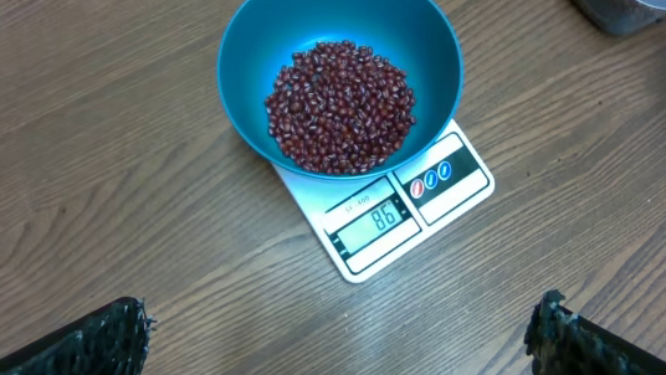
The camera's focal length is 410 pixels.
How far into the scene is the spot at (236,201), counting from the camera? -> about 35.4 cm
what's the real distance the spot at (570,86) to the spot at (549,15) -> about 8.2 cm
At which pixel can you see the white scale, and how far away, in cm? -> (378,222), 33.0 cm
